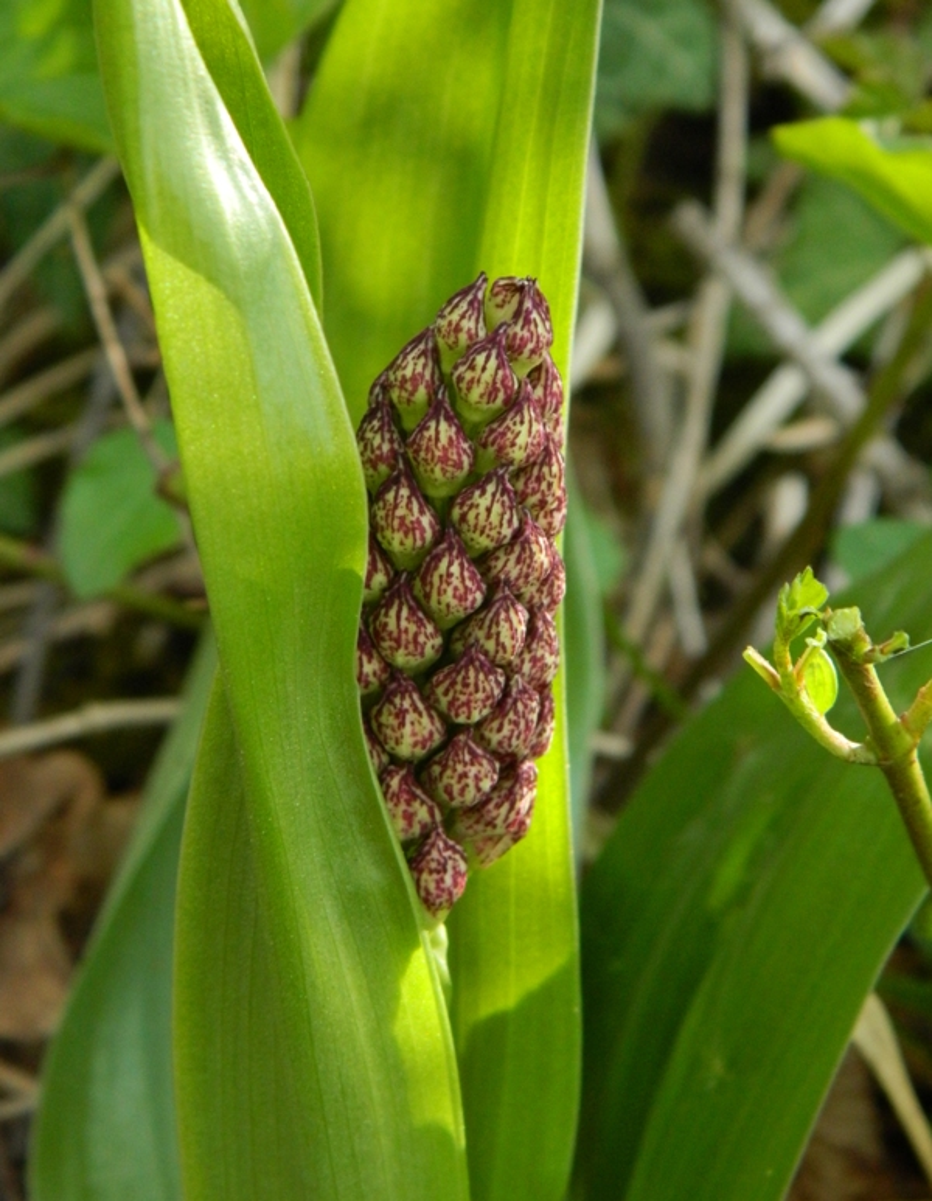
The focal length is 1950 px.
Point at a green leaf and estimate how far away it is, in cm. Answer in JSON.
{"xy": [123, 1010], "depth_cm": 25.1}
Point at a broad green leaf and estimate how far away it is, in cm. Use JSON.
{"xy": [115, 511], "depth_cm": 29.3}
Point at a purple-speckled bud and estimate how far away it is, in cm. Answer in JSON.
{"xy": [440, 449], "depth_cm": 17.3}
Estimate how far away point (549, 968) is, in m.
0.211
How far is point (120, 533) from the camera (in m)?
0.289
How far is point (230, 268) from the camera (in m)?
0.161
